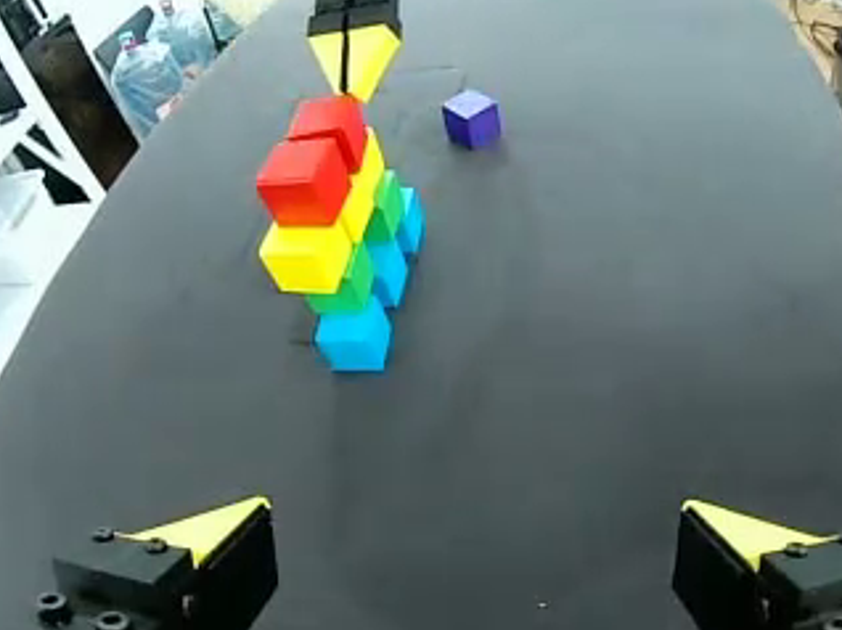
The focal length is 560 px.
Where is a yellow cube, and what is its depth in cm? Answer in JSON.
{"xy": [308, 260], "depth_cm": 24.4}
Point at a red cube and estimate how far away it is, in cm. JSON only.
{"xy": [303, 176], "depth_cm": 22.7}
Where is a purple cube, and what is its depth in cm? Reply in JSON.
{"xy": [475, 115], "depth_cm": 38.7}
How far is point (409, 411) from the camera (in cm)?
28.6
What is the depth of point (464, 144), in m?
0.407
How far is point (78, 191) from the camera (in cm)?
151.1
